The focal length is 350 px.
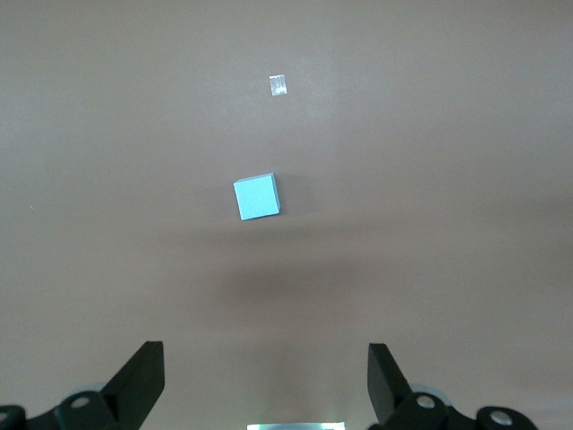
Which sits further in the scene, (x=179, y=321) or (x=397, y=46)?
(x=179, y=321)

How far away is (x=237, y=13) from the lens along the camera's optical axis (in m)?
0.529

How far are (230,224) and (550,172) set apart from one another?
0.550 meters

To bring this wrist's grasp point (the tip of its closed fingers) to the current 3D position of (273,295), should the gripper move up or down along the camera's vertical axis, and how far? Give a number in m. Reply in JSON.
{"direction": "down", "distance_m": 0.078}

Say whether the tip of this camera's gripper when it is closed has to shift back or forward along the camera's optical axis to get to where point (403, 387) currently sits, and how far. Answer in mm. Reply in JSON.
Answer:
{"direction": "back", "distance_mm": 49}

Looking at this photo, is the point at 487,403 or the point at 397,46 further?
the point at 487,403

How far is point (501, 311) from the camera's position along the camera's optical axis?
0.637 m

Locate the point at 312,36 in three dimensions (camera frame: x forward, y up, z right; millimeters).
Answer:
(535, 283, 37)

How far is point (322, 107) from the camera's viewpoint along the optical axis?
560 millimetres

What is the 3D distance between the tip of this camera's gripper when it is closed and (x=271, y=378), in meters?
0.573

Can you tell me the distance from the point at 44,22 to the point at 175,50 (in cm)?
20.5

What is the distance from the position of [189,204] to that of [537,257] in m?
0.623

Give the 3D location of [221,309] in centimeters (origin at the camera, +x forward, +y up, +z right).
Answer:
(64.6, -16.9, -12.6)

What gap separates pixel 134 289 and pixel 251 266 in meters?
0.222

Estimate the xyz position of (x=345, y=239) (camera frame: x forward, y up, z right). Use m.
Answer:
(0.611, -0.036, 0.098)

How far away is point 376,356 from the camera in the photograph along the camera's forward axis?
0.137 meters

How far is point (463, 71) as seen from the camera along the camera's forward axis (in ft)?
1.783

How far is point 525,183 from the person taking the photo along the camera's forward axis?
58.3cm

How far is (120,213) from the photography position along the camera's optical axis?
60.5 cm

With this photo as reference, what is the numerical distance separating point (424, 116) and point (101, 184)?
55.4cm

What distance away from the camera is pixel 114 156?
582mm

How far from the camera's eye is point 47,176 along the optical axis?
59.2 centimetres

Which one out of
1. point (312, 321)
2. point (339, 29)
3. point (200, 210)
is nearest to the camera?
point (339, 29)

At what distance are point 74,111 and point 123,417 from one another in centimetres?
59.1

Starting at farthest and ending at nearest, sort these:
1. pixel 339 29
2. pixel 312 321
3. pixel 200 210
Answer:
pixel 312 321 → pixel 200 210 → pixel 339 29

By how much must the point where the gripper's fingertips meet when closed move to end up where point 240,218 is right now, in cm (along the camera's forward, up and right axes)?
(44.2, 6.4, -7.5)

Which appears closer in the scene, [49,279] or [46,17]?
[46,17]
